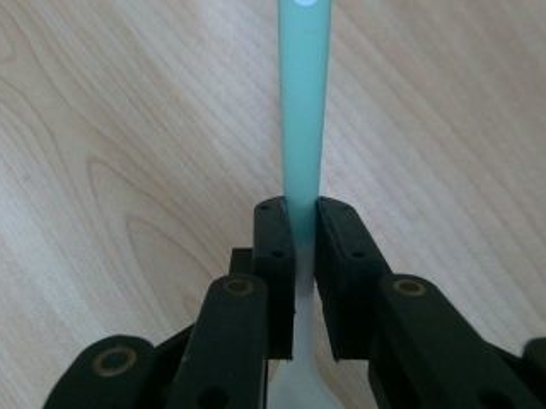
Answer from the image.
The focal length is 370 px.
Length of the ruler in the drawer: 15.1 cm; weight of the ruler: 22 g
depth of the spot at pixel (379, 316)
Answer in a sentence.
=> The distance from the camera to the spot at pixel (379, 316) comes out to 6.9 centimeters.
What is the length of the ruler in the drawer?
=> 15.1 cm
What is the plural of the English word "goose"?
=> The plural of "goose" is "geese".
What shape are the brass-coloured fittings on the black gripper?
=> Round, like rings
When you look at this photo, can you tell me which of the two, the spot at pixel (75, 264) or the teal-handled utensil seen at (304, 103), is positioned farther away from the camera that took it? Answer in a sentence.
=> For the spot at pixel (75, 264) versus the teal-handled utensil seen at (304, 103), the deeper object is the spot at pixel (75, 264).
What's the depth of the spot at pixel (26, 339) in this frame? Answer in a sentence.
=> The z-distance from the camera to the spot at pixel (26, 339) is 14.8 centimeters.
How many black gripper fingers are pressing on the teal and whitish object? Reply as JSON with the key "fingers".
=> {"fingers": 2}
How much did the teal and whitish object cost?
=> Can't tell from the photo
